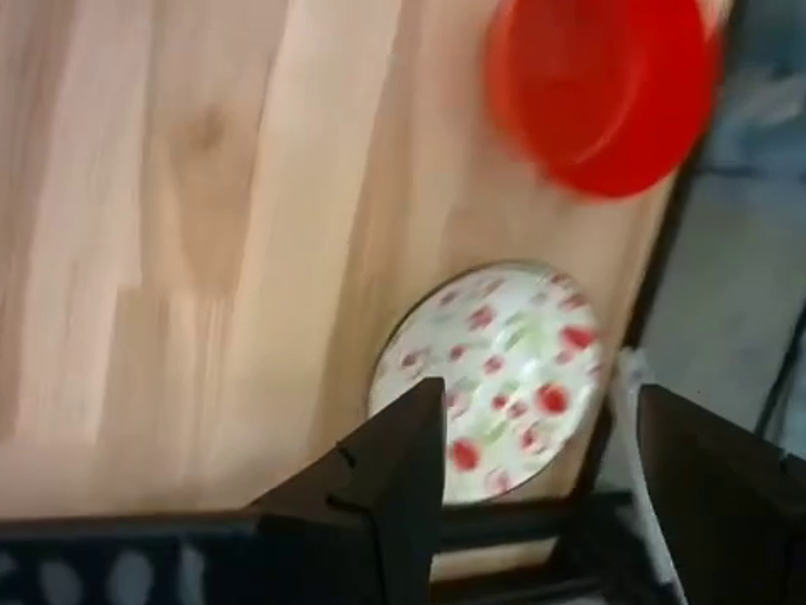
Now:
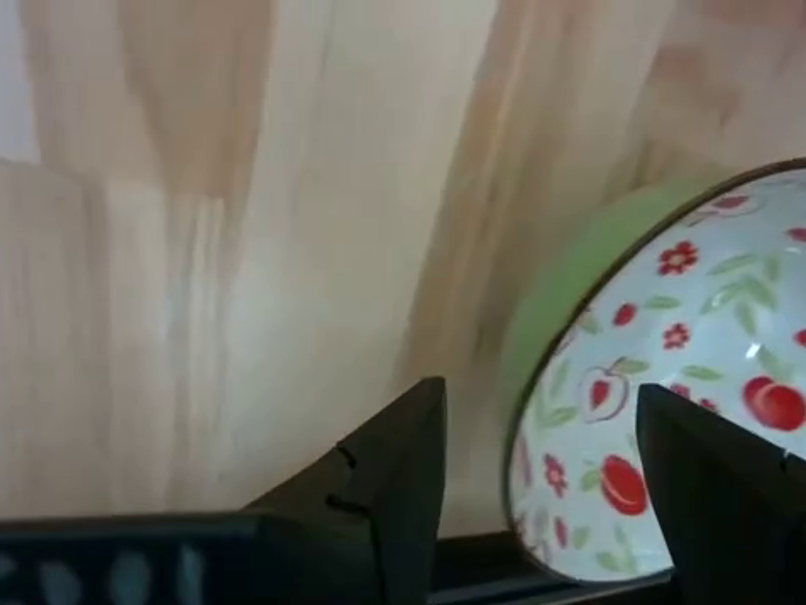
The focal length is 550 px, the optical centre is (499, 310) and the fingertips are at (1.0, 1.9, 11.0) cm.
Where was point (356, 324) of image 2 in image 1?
[294, 370]
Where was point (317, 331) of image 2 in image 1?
[272, 375]
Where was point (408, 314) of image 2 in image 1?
[324, 361]
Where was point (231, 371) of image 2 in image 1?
[223, 402]
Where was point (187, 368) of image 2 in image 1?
[200, 400]
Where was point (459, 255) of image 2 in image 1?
[351, 325]
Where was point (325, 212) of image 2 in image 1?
[276, 306]
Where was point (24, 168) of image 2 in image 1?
[134, 291]
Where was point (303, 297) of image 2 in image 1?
[265, 355]
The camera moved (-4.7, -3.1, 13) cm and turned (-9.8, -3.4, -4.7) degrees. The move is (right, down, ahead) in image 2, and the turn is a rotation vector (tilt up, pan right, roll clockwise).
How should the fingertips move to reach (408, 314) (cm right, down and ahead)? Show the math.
In image 1: (324, 361)
Lens distortion: small
With the camera's turn undone = (324, 361) rotated by (9.8, 3.4, 4.7) degrees = (360, 254)
Parallax in y = 254 - 314 = -60 px
Pixels from centre = 254 - 310 = -56 px
Depth = (focal length * move down - pixels from centre * move ahead) / parallax = (550 * (-3.1) - (-56) * 13) / (-60) = (-1705 - (-728)) / (-60) = -977 / (-60) = 16.3 cm
Right of the camera = (x - centre x) * depth / focal length = (408 - 499) * 16.3 / 550 = -2.7 cm
Down from the camera = (y - centre y) * depth / focal length = (314 - 310) * 16.3 / 550 = 0.1 cm
From the fingertips = (right, down, depth) - fingertips = (-2.7, 0.1, 16.3) - (1.0, 1.9, 11.0) = (-3.7, -1.8, 5.3) cm
Would the fingertips close on that exact spot? no
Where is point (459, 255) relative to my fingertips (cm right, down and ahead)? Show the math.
In image 1: (351, 325)
Lens distortion: small
With the camera's turn undone = (351, 325) rotated by (9.8, 3.4, 4.7) degrees = (387, 220)
Parallax in x = 387 - 459 = -72 px
Pixels from centre = 387 - 499 = -112 px
Depth = (focal length * move right - pixels from centre * move ahead) / parallax = (550 * (-4.7) - (-112) * 13) / (-72) = (-2585 - (-1456)) / (-72) = -1129 / (-72) = 15.7 cm
Right of the camera = (x - centre x) * depth / focal length = (459 - 499) * 15.7 / 550 = -1.1 cm
Down from the camera = (y - centre y) * depth / focal length = (255 - 310) * 15.7 / 550 = -1.6 cm
From the fingertips = (right, down, depth) - fingertips = (-1.1, -1.6, 15.7) - (1.0, 1.9, 11.0) = (-2.1, -3.5, 4.7) cm
Would the fingertips close on that exact spot? no
